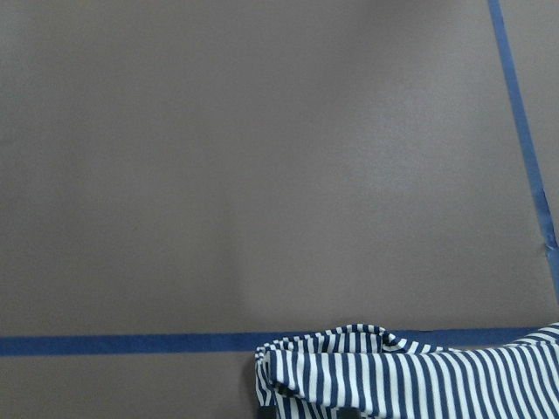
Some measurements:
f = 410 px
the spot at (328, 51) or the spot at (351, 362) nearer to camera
the spot at (351, 362)
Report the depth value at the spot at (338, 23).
30.7 cm
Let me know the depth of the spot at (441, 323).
24.2 cm
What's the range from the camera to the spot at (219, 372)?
22.3 cm
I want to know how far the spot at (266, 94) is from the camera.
28.2 cm
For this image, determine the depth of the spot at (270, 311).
23.5 cm
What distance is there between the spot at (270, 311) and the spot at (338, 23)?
21.9 cm
